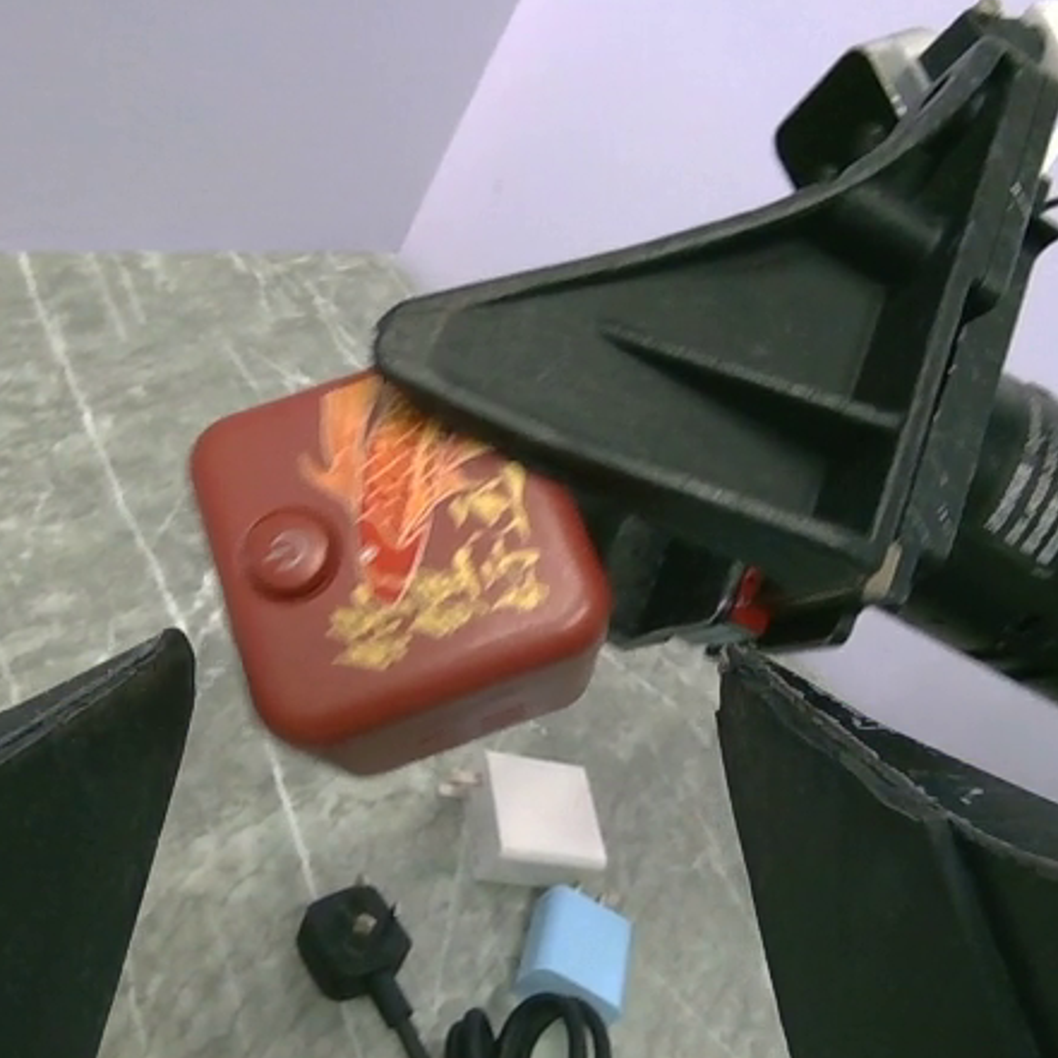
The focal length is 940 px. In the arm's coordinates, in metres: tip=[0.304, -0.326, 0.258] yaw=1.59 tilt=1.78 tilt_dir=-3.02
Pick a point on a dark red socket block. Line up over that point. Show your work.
Dark red socket block: at (413, 584)
Going straight down, the gripper lands at: (451, 664)
Error right in the picture ≈ -0.012 m
Error up in the picture ≈ 0.000 m
Picture right, in the arm's axes = (cos(yaw), sin(yaw)) = (cos(1.59), sin(1.59)) = (-0.019, 1.000)
Picture up, in the arm's axes = (-sin(yaw), cos(yaw)) = (-1.000, -0.019)
Move = error right · picture right + error up · picture up = -0.012 · (-0.019, 1.000) + 0.000 · (-1.000, -0.019) = (0.000, -0.012) m
New position = tip + move = (0.304, -0.326) + (0.000, -0.012) = (0.304, -0.338) m
Distance to move = √(0.000² + (-0.012)²) = 0.012 m
Lined up before the move (within 0.02 m)? 0.012 < 0.02, so yes
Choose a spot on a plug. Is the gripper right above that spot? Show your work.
Plug: at (356, 944)
Going straight down, the gripper lands at: (451, 664)
Error right in the picture ≈ 0.064 m (as if seen from straight overhead; perspective puts the point's pixel left of the landing spot)
Error up in the picture ≈ 0.078 m (as if seen from straight overhead; perspective puts the point's pixel below the landing spot)
Picture right, in the arm's axes = (cos(yaw), sin(yaw)) = (cos(1.59), sin(1.59)) = (-0.019, 1.000)
Picture up, in the arm's axes = (-sin(yaw), cos(yaw)) = (-1.000, -0.019)
Move = error right · picture right + error up · picture up = 0.064 · (-0.019, 1.000) + 0.078 · (-1.000, -0.019) = (-0.079, 0.063) m
New position = tip + move = (0.304, -0.326) + (-0.079, 0.063) = (0.225, -0.263) m
Distance to move = √((-0.079)² + 0.063²) = 0.101 m
Lined up (within 0.02 m)? 0.101 ≥ 0.02, so no
